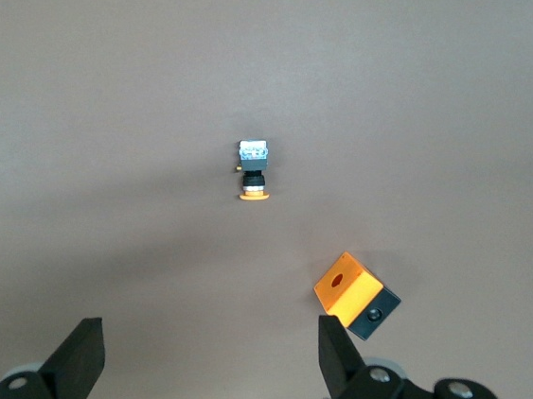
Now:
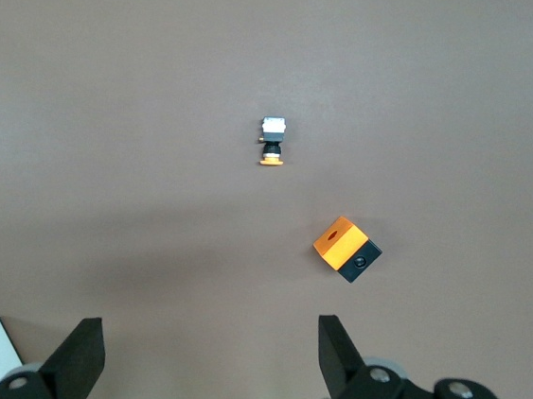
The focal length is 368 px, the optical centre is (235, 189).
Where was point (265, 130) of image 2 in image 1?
[243, 157]
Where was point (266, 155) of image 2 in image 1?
[247, 188]
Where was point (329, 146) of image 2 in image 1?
[325, 168]
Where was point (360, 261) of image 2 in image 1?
[374, 313]
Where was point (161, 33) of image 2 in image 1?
[98, 42]
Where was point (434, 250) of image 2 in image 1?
[459, 281]
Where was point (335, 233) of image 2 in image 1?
[340, 277]
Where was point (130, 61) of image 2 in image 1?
[62, 82]
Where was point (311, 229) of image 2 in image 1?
[310, 270]
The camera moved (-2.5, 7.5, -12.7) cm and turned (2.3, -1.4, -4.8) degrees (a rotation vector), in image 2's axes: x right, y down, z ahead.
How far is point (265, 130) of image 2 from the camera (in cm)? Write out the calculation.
In image 1: (243, 157)
Lens distortion: small
With the camera's turn undone = (243, 157) rotated by (-2.3, 1.4, 4.8) degrees = (254, 173)
Parallax in y = 173 - 130 = 43 px
Pixels from centre = 173 - 189 = -16 px
Depth = (focal length * move down - pixels from centre * move ahead) / parallax = (368 * 7.5 - (-16) * (-12.7)) / 43 = (2760 - 203.2) / 43 = 2556.8 / 43 = 59.5 cm
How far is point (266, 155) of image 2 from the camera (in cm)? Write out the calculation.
In image 1: (247, 188)
Lens distortion: small
With the camera's turn undone = (247, 188) rotated by (-2.3, 1.4, 4.8) degrees = (255, 204)
Parallax in y = 204 - 155 = 49 px
Pixels from centre = 204 - 189 = 15 px
Depth = (focal length * move down - pixels from centre * move ahead) / parallax = (368 * 7.5 - 15 * (-12.7)) / 49 = (2760 - (-190.5)) / 49 = 2950.5 / 49 = 60.2 cm
